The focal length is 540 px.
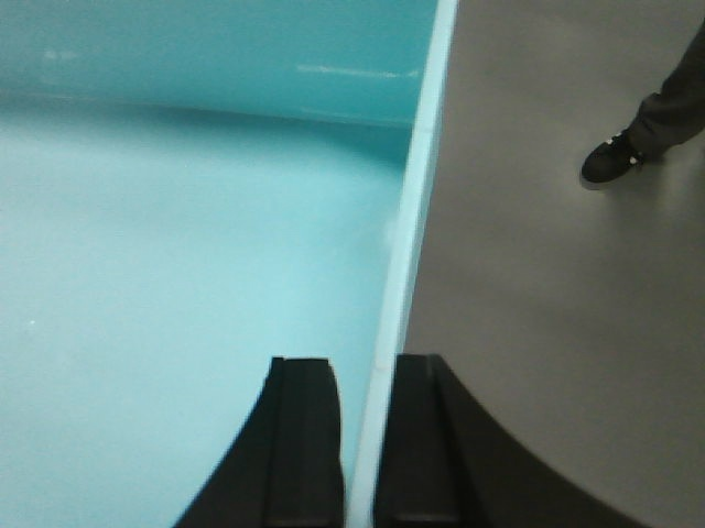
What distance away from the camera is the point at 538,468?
77 millimetres

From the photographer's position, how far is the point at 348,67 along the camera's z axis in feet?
0.80

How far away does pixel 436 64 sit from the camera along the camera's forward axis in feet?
0.49

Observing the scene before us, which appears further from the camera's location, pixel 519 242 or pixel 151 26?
pixel 519 242

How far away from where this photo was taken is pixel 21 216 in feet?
0.74

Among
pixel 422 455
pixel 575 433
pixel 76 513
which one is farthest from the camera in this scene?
pixel 575 433

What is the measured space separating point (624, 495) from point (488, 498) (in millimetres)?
1353

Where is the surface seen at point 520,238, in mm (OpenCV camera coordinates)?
(413, -26, 1327)

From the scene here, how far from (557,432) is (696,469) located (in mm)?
314

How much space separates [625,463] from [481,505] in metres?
1.35

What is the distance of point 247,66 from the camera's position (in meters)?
0.25

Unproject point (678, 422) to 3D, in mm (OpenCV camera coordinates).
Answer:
(729, 389, 1222)

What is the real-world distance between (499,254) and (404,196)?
1.24 m

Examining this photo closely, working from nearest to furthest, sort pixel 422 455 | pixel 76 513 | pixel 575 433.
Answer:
pixel 422 455 → pixel 76 513 → pixel 575 433

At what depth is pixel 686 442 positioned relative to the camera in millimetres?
1217

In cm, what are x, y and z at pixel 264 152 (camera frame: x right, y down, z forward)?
(-3.7, -4.2, 23.4)

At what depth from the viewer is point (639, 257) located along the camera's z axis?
1307mm

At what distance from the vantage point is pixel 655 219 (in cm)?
136.3

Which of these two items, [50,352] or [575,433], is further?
[575,433]

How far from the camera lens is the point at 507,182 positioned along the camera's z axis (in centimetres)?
139.6

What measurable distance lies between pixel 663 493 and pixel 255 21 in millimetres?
1356

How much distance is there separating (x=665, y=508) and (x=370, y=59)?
4.375ft

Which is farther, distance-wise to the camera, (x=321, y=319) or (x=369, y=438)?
(x=321, y=319)
